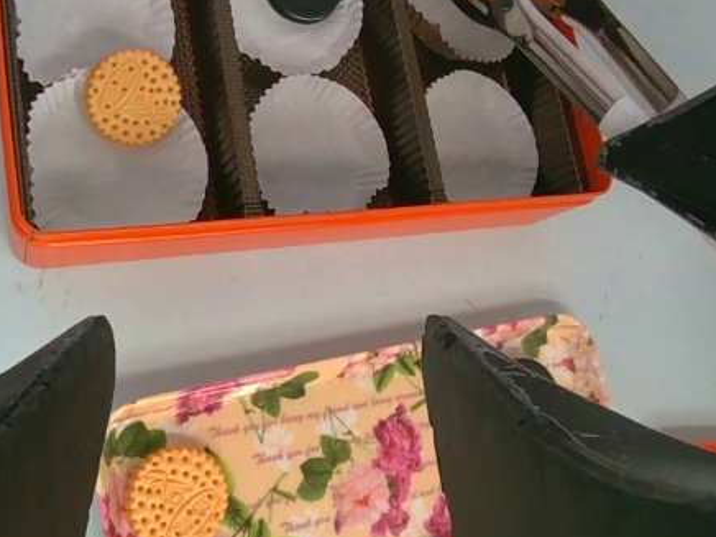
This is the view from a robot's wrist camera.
As far as I can tell, the spot at pixel (243, 508) is 340 mm from the camera.
As far as I can tell, the spot at pixel (10, 321) is 311 mm from the camera.
As far as I can tell, the spot at pixel (199, 414) is 340 mm from the camera.
As far as I can tell, the spot at pixel (683, 61) is 554 mm from the camera.
As far as I can tell, the spot at pixel (455, 291) is 424 mm from the camera.
As far as I can tell, the spot at pixel (255, 222) is 312 mm from the camera.
From the lens, the spot at pixel (373, 194) is about 393 mm away.
A string stretched from the spot at pixel (683, 61) to the spot at pixel (255, 222) would measure 399 mm.
